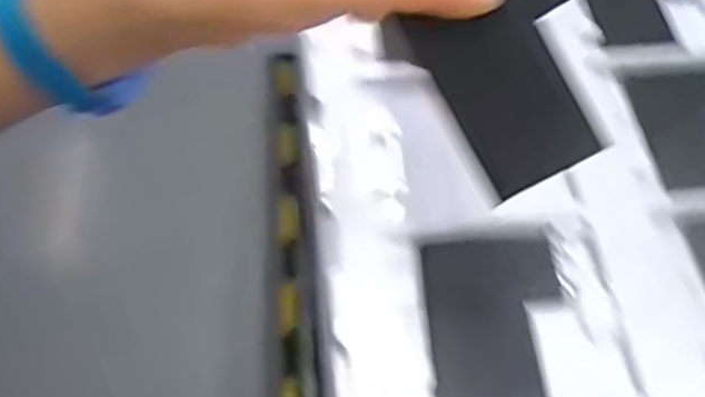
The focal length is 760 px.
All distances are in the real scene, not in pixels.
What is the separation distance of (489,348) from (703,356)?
0.090m

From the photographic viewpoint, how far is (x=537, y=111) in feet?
1.349

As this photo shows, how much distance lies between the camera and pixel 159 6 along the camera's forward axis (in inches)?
10.91

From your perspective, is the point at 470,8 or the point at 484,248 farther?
the point at 484,248

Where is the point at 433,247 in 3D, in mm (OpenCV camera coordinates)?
(38, 23, 355)

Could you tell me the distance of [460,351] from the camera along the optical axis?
1.066ft

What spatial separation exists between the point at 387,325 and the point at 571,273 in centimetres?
8.9

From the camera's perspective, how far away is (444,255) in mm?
353

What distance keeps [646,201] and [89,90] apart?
10.32 inches

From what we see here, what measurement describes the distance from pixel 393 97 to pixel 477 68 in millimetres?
48

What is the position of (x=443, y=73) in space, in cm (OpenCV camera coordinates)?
(4.9, -6.7, 41.2)

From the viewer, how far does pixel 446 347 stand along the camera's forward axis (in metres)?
0.327

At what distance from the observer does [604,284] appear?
0.341 meters

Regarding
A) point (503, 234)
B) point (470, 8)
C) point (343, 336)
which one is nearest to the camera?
point (470, 8)

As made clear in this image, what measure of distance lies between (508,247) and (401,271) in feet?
0.169

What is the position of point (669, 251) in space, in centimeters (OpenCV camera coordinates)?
(14.9, 2.5, 35.5)

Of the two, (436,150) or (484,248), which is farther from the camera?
(436,150)

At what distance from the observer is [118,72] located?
12.62 inches

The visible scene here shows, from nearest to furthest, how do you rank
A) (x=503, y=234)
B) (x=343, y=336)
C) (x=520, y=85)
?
(x=343, y=336) → (x=503, y=234) → (x=520, y=85)

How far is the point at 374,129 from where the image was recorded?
0.402 metres

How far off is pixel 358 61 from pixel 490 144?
86 millimetres

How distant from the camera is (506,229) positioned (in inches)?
14.01

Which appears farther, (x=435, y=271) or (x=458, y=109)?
(x=458, y=109)
